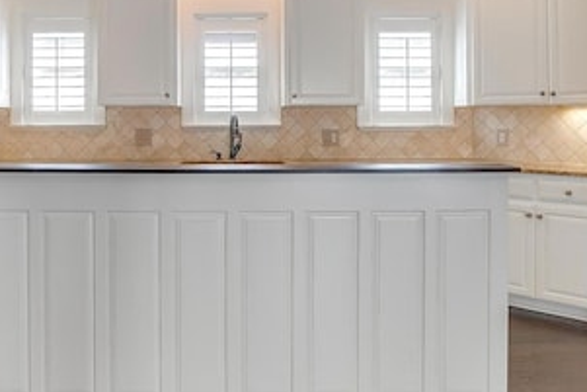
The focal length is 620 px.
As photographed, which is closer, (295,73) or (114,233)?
(114,233)

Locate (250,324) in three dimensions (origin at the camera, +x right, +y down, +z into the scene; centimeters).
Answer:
(-18, 50, 252)

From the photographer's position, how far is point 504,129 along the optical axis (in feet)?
15.7

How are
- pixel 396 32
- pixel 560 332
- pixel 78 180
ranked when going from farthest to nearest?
pixel 396 32 → pixel 560 332 → pixel 78 180

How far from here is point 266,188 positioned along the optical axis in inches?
97.0

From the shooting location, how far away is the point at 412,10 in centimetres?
473

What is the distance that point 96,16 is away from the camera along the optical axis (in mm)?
4420

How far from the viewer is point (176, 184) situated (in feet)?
7.95

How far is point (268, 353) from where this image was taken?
2.54 metres

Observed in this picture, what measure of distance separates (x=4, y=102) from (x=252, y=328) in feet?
9.81

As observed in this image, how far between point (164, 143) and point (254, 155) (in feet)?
2.28

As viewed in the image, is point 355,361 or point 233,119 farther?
point 233,119

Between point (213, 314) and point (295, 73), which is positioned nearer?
point (213, 314)

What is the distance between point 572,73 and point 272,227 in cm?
273

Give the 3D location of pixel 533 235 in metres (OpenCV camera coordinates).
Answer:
(1.55, 0.23, 4.29)

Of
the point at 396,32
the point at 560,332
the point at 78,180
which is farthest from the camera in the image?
the point at 396,32

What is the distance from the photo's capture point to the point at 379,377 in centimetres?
259

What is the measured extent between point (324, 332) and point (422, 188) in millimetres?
687

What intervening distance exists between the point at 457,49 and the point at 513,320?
195cm

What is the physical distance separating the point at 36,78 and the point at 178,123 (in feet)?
3.78

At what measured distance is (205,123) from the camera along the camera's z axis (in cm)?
468

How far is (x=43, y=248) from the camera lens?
242 cm

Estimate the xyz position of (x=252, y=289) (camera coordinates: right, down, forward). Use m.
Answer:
(-0.17, 0.36, 2.50)
